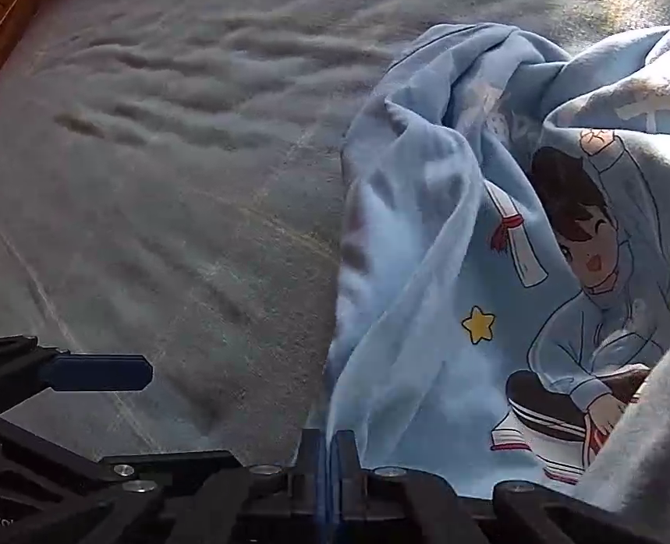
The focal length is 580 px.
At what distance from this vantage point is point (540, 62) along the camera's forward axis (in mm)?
241

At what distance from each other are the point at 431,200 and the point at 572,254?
0.225 ft

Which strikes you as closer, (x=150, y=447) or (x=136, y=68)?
(x=150, y=447)

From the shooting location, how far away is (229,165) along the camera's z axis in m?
0.370

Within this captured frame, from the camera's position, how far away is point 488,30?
250 millimetres

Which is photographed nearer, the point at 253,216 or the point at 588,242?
the point at 588,242

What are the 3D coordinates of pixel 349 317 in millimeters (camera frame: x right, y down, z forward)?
(4, 14, 174)

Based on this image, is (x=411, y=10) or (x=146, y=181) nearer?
(x=411, y=10)

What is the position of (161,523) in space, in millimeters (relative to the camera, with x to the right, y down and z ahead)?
(-27, 38, 80)

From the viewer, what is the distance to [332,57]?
0.367 meters

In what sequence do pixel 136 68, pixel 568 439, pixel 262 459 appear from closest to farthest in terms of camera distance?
1. pixel 568 439
2. pixel 262 459
3. pixel 136 68

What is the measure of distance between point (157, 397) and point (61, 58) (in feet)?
2.028

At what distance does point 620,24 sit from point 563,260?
0.456ft

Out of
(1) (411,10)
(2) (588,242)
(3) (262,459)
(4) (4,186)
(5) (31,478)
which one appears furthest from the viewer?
(4) (4,186)

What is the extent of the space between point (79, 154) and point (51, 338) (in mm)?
200

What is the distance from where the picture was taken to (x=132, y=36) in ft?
1.926

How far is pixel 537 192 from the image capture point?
22.9 cm

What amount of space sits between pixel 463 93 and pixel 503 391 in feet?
0.409

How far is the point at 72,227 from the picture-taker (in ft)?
1.525

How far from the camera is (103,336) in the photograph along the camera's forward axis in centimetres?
37.5

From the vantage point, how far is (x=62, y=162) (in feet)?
1.782

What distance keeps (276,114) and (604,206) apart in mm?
229

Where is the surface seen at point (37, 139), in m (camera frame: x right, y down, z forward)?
(-0.353, -0.163, 0.621)
